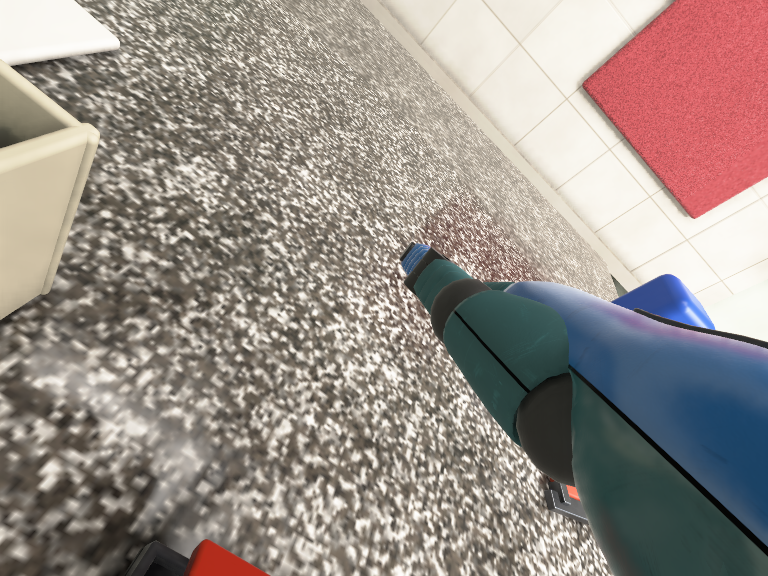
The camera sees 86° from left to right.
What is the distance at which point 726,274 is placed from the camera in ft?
4.81

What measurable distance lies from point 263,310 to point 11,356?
15.6 centimetres

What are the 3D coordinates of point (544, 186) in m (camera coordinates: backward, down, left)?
(-1.413, -0.348, -0.550)

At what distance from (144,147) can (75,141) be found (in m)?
0.21

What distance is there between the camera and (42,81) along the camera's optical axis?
1.039 feet

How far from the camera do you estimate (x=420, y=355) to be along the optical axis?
439 millimetres

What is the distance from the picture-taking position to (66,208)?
0.19m

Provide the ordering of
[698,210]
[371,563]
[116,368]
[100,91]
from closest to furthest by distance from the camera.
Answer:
[116,368] → [371,563] → [100,91] → [698,210]

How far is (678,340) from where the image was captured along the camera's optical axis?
0.221 ft

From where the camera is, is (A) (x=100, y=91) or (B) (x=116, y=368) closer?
(B) (x=116, y=368)

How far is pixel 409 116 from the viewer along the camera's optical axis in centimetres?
84.1

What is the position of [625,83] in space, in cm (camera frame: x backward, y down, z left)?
(-119.2, -59.1, -69.8)

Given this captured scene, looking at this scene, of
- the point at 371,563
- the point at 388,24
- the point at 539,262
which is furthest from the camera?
the point at 388,24

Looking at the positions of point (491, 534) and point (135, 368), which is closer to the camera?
point (135, 368)

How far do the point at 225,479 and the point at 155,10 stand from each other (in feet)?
1.66

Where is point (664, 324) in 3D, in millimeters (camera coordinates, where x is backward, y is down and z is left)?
(-82, 7, -56)

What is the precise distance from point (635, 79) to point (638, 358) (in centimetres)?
143.9

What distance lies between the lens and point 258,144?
45.4 centimetres

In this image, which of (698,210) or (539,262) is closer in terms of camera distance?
(539,262)

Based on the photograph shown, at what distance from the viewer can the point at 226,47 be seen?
0.52 m

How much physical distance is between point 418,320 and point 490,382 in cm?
38.1

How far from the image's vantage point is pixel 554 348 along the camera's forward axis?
8.5cm

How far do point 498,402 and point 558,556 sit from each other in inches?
16.89
